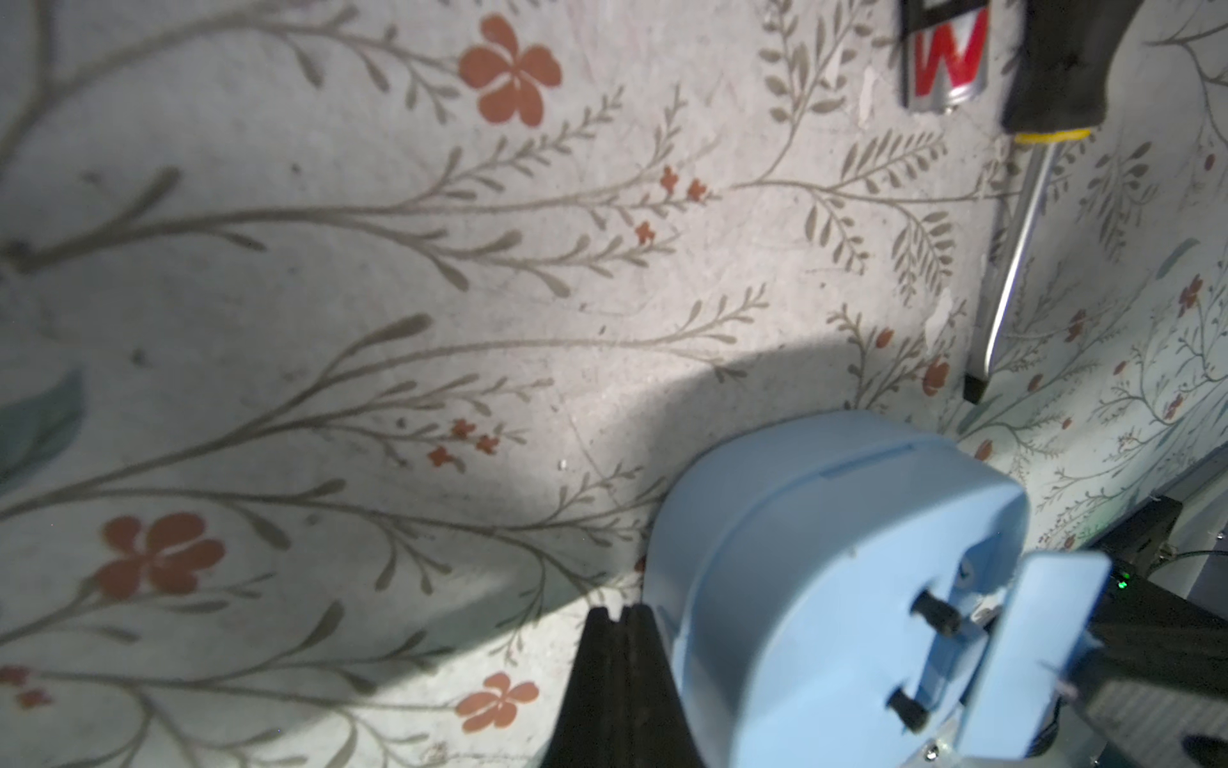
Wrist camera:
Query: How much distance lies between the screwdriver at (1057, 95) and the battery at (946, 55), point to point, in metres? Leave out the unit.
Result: 0.040
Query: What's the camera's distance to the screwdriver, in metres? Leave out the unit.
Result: 0.099
